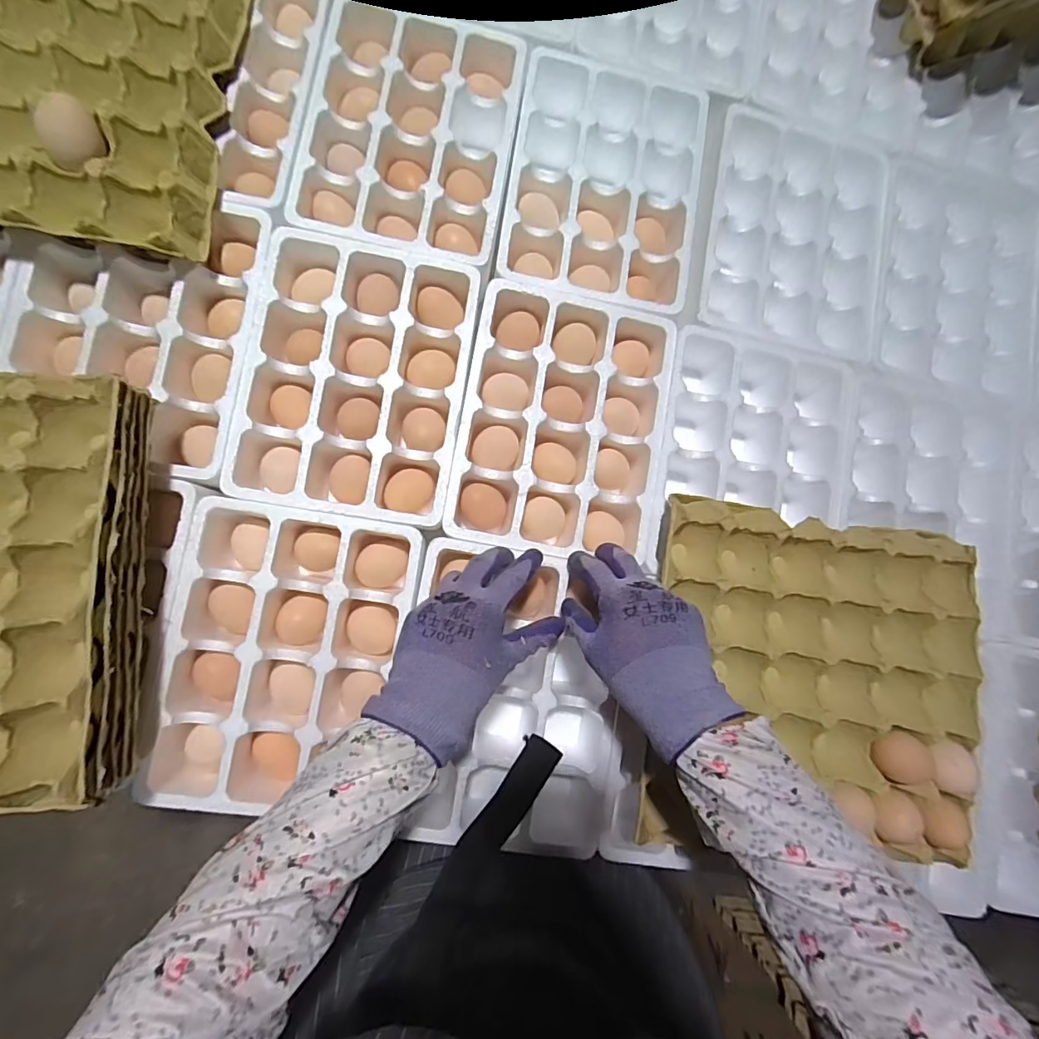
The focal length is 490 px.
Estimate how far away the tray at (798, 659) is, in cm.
43.9
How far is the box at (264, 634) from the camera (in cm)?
42.9
